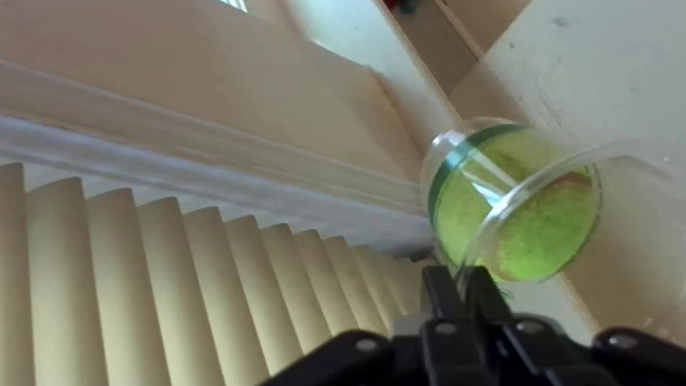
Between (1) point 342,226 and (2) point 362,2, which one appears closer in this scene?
(1) point 342,226

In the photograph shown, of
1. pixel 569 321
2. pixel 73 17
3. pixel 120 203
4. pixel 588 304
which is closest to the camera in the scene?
pixel 120 203

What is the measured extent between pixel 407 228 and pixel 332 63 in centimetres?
13.8

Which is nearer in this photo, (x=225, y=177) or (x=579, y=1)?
(x=225, y=177)

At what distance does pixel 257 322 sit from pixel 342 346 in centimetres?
12.2

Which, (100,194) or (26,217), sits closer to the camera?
(26,217)

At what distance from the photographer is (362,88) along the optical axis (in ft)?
1.35

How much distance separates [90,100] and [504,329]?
18.5cm

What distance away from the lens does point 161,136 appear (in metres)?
0.25

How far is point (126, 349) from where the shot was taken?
18.5 cm

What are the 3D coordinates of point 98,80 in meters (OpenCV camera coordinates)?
(-0.100, -0.046, 0.240)

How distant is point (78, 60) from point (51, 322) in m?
0.12

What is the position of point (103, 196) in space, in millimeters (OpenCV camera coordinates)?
(-95, 2, 229)

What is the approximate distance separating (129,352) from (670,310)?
11.43 inches

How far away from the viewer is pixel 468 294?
0.490 ft

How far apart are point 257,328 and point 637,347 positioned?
5.98 inches

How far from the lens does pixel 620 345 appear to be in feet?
0.38

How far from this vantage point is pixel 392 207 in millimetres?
338

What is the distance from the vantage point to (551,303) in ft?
0.97

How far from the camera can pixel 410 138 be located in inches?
15.78

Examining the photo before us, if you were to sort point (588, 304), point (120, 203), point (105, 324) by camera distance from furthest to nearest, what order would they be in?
point (588, 304) → point (120, 203) → point (105, 324)

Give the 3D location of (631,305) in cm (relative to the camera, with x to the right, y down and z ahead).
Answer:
(17.3, 6.8, 33.5)

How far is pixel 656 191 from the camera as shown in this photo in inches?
13.36
